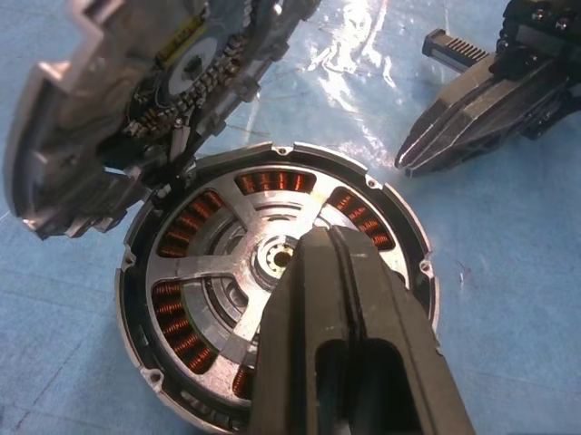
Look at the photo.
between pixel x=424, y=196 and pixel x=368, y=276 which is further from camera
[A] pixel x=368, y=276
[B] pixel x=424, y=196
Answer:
B
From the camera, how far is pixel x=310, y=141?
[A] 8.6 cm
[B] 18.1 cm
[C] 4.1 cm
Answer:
B
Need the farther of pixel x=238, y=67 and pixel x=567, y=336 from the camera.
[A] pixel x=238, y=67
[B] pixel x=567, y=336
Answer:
B
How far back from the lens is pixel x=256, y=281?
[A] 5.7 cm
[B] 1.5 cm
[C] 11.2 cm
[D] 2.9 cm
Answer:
C
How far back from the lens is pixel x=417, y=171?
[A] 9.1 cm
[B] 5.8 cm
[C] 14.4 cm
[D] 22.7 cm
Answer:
C
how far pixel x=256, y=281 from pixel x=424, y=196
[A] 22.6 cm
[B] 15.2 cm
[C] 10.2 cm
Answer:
C
